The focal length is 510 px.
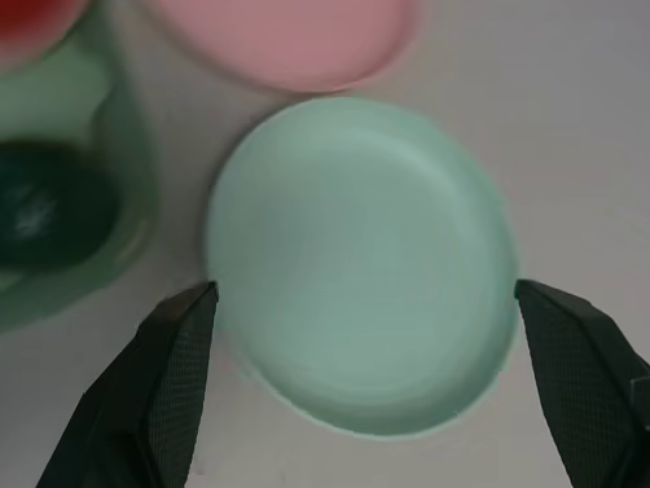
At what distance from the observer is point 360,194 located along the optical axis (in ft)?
0.993

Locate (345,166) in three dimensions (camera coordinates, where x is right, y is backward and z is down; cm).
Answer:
(1.2, -30.2, -4.5)

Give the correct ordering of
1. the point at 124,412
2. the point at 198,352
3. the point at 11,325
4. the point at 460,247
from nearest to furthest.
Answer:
the point at 124,412
the point at 198,352
the point at 11,325
the point at 460,247

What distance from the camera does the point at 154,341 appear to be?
94mm

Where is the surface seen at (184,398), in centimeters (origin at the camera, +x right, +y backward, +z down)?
(-2.7, -9.8, 3.0)

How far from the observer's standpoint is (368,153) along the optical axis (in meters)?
0.309

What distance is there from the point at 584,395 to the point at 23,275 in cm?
23.3

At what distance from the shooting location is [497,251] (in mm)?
311

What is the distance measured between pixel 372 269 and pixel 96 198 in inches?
5.92

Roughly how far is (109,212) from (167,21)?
0.123m

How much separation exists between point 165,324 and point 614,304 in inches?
13.55

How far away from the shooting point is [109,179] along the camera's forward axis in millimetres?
256

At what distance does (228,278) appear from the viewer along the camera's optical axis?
263mm

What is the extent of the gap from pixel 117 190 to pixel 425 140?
0.180m

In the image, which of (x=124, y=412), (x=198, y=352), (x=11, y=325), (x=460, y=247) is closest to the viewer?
(x=124, y=412)

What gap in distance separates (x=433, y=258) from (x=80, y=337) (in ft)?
0.647

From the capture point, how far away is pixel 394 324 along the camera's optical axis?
0.289m

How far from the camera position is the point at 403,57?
342 mm

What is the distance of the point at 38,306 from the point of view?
0.231 m

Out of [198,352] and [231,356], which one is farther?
[231,356]

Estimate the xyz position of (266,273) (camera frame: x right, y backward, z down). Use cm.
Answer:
(-3.1, -27.0, 1.6)

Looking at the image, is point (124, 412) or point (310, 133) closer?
point (124, 412)

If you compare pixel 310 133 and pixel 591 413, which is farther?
pixel 310 133
